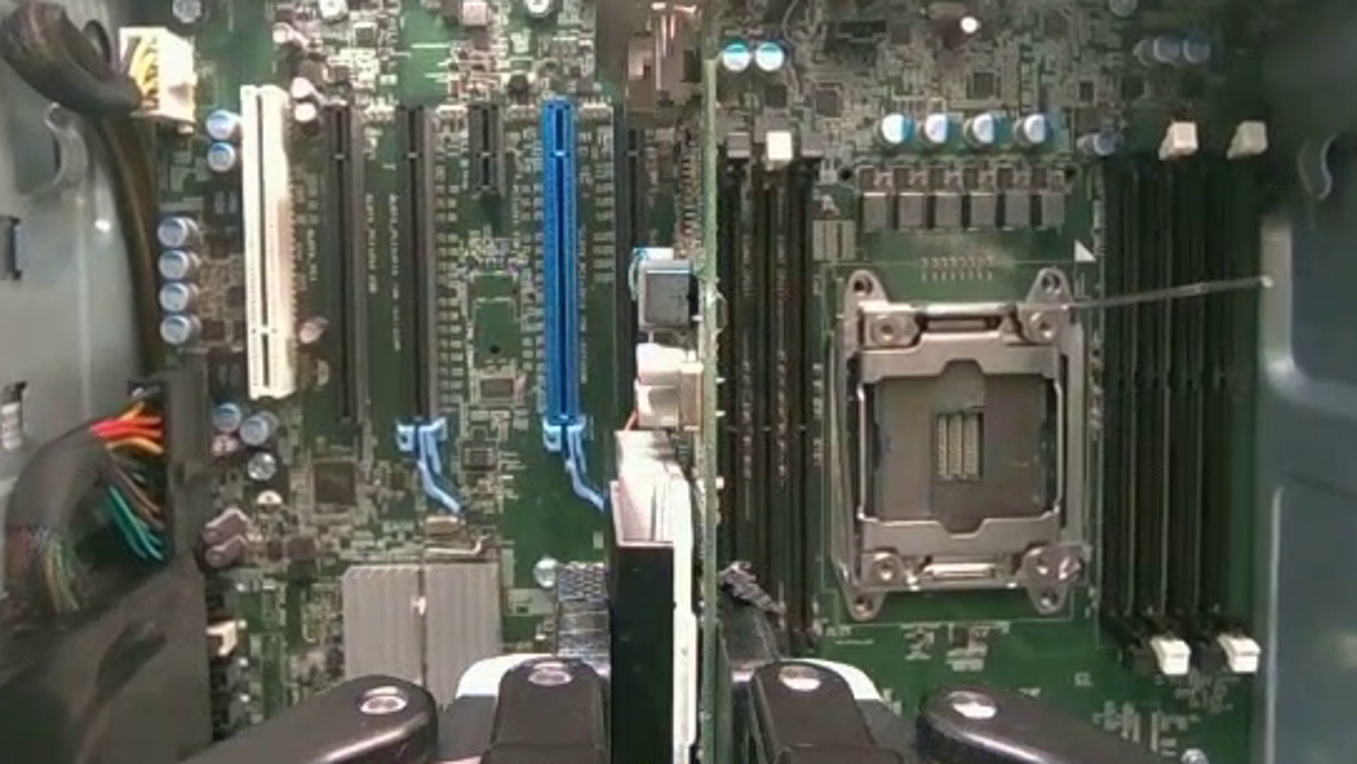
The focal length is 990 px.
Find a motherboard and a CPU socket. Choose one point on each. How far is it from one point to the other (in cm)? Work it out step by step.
Motherboard: pixel (972, 149), depth ≈ 28.6 cm
CPU socket: pixel (955, 444), depth ≈ 28.9 cm
Offset across the image ≈ 8.6 cm
Depth offset = 28.9 − 28.6 = 0.3 cm
Distance = √(offset across the image² + depth offset²) = √(8.6² + 0.3²) = 8.6 cm
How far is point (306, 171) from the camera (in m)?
0.281
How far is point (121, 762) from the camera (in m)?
0.217
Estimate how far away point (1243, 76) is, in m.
0.286
